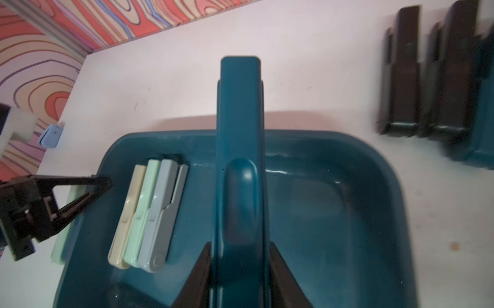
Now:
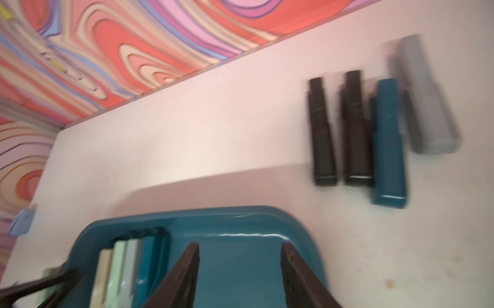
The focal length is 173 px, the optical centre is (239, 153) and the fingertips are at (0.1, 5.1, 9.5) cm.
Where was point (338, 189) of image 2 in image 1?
[410, 141]
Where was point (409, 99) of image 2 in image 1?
out of view
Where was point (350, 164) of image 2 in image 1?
[440, 111]
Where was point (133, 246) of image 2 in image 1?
[167, 164]
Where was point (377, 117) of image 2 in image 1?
[490, 61]
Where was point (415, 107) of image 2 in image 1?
out of view
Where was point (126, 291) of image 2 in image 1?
[157, 205]
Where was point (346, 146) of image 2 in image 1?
[436, 93]
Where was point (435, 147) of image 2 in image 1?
out of view
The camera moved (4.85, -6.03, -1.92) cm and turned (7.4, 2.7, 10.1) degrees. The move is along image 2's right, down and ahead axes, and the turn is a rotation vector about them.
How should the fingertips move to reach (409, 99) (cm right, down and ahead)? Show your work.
Match in image 1: out of view, so can't triangulate
Depth ≈ 21.2 cm
Right of the camera ≈ 20.9 cm
Down from the camera ≈ -6.2 cm
Offset = (right, down, depth) − fingertips = (20.9, -6.2, 21.2) − (0.1, 5.1, 9.5) = (20.8, -11.3, 11.7) cm
If I closed now, would that point be between the fingertips? no
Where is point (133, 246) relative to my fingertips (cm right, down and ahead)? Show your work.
Match in image 1: (167, 164)
Lens distortion: small, but non-square pixels can throw off triangulation
Depth ≈ 26.1 cm
Right of the camera ≈ -16.0 cm
Down from the camera ≈ 13.0 cm
Offset = (right, down, depth) − fingertips = (-16.0, 13.0, 26.1) − (0.1, 5.1, 9.5) = (-16.1, 7.9, 16.6) cm
If I closed now, would that point be between the fingertips? no
